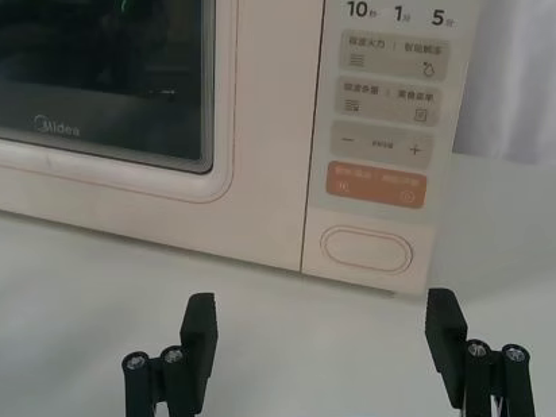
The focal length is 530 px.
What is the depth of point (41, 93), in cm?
35.5
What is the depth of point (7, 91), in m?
0.359
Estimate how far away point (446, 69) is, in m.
0.284
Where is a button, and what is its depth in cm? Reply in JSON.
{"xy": [363, 247], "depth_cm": 33.5}
